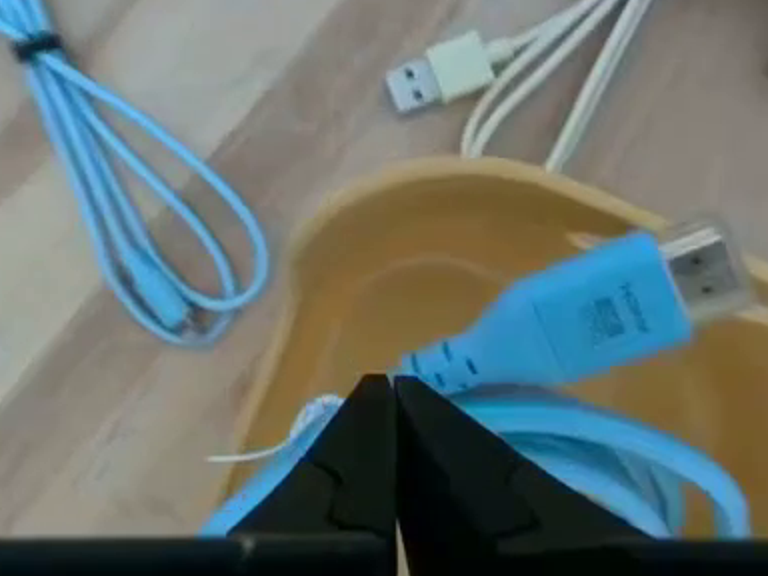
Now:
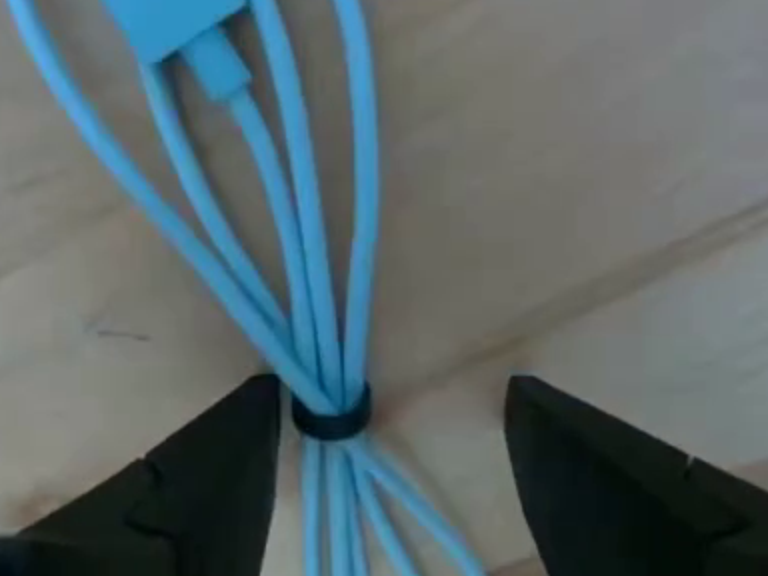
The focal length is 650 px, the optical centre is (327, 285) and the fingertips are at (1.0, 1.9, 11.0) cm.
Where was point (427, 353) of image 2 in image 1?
[91, 14]
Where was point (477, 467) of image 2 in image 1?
[157, 83]
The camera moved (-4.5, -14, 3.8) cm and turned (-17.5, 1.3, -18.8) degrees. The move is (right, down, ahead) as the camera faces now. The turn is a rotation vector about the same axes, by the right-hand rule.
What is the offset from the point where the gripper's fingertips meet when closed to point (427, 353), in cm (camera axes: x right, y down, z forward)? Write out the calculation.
Match in image 1: (91, 14)
Lens distortion: small
With the camera's turn undone = (91, 14) rotated by (17.5, -1.3, 18.8) degrees = (180, -351)
Disparity in y = -351 - 353 = -704 px
Pixels from centre = -351 - 285 = -636 px
Depth = (focal length * move down - pixels from centre * move ahead) / disparity = (650 * (-14) - (-636) * 3.8) / (-704) = (-9100 - (-2416.8)) / (-704) = -6683.2 / (-704) = 9.5 cm
Right of the camera = (x - centre x) * depth / focal length = (427 - 327) * 9.5 / 650 = 1.5 cm
Down from the camera = (y - centre y) * depth / focal length = (353 - 285) * 9.5 / 650 = 1.0 cm
Offset = (right, down, depth) - fingertips = (1.5, 1.0, 9.5) - (1.0, 1.9, 11.0) = (0.5, -0.9, -1.5) cm
Between the fingers? maybe
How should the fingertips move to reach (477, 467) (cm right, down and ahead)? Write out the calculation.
Match in image 1: (157, 83)
Lens distortion: small
With the camera's turn undone = (157, 83) rotated by (17.5, -1.3, 18.8) degrees = (234, -224)
Disparity in y = -224 - 467 = -691 px
Pixels from centre = -224 - 285 = -509 px
Depth = (focal length * move down - pixels from centre * move ahead) / disparity = (650 * (-14) - (-509) * 3.8) / (-691) = (-9100 - (-1934.2)) / (-691) = -7165.8 / (-691) = 10.4 cm
Right of the camera = (x - centre x) * depth / focal length = (477 - 327) * 10.4 / 650 = 2.4 cm
Down from the camera = (y - centre y) * depth / focal length = (467 - 285) * 10.4 / 650 = 2.9 cm
Offset = (right, down, depth) - fingertips = (2.4, 2.9, 10.4) - (1.0, 1.9, 11.0) = (1.4, 1.0, -0.6) cm
Between the fingers? yes
